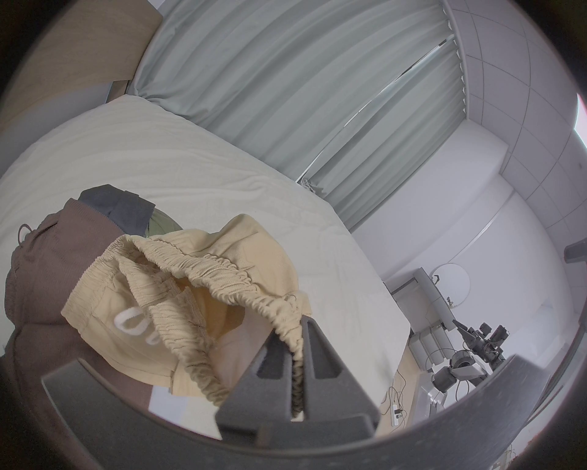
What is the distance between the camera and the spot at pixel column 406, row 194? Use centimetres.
187.6 cm.
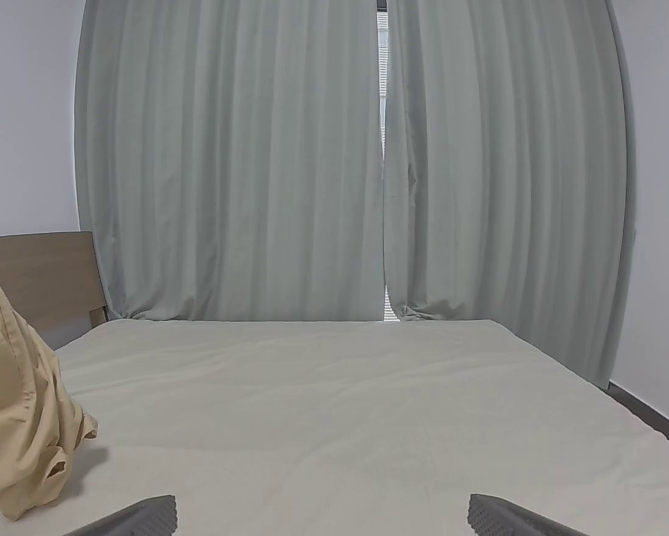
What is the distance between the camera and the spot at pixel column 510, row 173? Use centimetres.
136.6 cm.
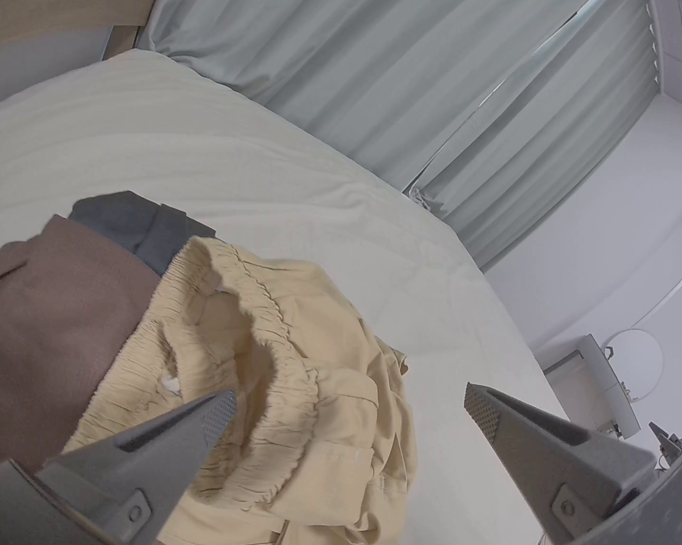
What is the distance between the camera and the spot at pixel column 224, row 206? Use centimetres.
33.4 cm.
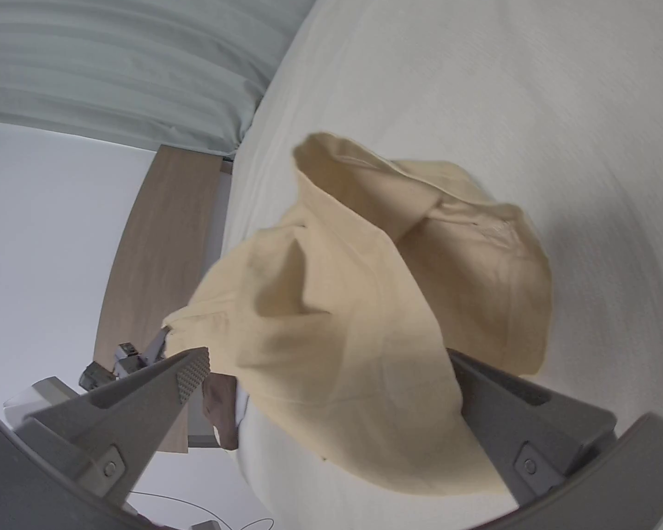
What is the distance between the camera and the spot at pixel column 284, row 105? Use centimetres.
55.4 cm.
